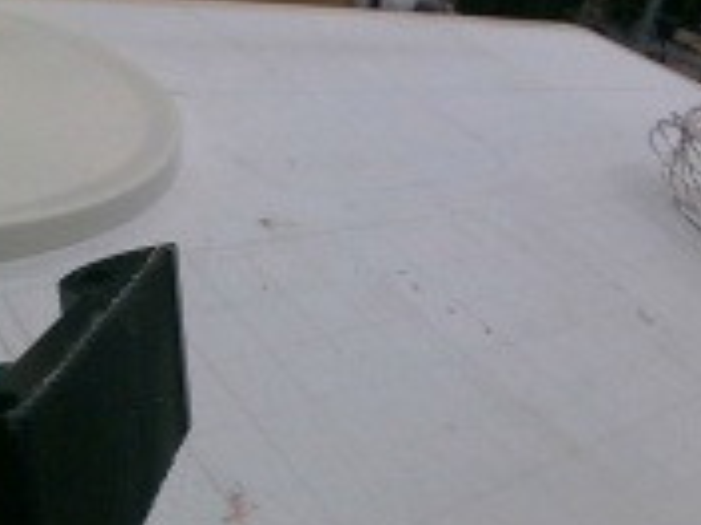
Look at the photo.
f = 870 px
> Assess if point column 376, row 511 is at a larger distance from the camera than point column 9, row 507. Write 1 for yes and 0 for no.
1
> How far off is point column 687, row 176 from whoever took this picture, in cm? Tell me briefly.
47.1cm.
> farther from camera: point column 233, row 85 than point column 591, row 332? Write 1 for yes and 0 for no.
1
